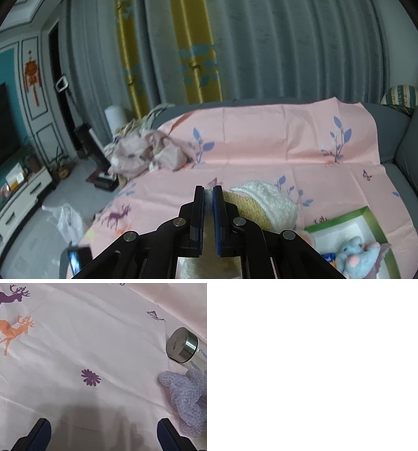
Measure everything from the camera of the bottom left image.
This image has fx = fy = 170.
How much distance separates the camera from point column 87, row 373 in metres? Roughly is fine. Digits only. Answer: 0.20
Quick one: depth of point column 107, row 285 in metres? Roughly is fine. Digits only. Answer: 0.40
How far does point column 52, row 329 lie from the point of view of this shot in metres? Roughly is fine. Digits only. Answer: 0.22
